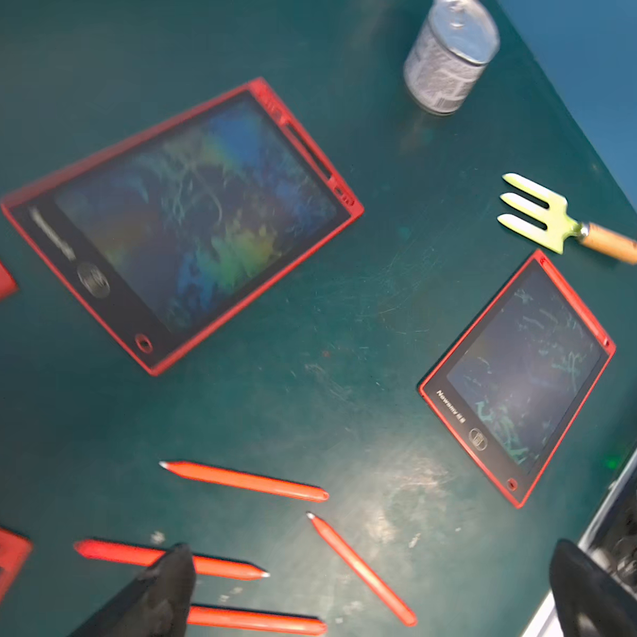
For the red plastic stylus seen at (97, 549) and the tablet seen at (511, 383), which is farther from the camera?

The tablet

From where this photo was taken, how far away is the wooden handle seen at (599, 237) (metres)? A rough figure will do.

0.42 m

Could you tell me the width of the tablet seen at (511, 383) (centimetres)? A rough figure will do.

15 cm

